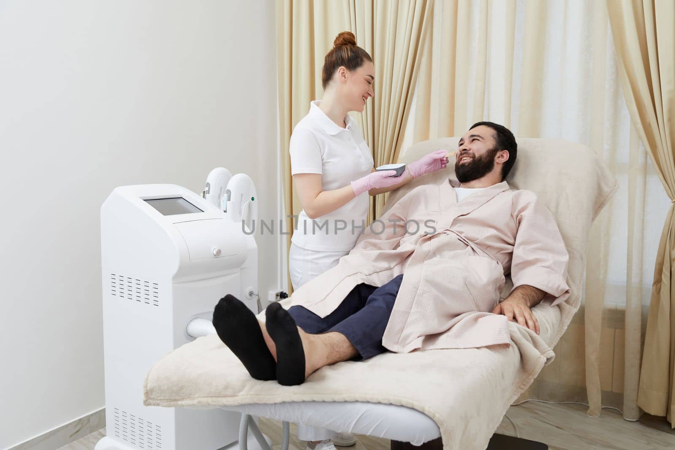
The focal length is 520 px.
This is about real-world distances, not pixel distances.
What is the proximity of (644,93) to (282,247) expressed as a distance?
6.32 feet

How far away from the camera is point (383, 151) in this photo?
2506 millimetres

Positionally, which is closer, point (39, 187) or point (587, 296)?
point (39, 187)

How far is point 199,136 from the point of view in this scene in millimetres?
2434

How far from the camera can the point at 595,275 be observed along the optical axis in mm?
2123

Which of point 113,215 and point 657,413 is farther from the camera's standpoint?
point 657,413

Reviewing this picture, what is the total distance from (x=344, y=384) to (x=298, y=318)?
0.39m

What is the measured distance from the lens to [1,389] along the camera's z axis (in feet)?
5.68

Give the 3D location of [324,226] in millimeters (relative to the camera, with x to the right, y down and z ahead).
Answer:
(-46, 7, 1799)

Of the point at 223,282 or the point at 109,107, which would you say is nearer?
the point at 223,282

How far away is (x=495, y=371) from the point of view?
3.56ft

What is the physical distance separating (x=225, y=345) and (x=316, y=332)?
0.87 feet

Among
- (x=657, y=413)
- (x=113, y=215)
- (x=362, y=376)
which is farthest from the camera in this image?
(x=657, y=413)

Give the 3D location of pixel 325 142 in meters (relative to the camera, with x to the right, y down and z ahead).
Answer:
(-0.04, -0.28, 1.76)

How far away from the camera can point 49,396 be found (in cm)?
187

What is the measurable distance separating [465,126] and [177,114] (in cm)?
128

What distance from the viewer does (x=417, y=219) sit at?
1.82 meters

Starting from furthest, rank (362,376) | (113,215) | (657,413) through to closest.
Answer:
(657,413), (113,215), (362,376)

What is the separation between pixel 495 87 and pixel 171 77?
4.67 feet

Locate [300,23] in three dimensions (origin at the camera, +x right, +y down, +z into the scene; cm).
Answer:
(-19, -105, 271)

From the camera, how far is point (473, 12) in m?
2.32

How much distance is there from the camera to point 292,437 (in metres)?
1.94

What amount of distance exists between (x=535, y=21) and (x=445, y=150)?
0.70m
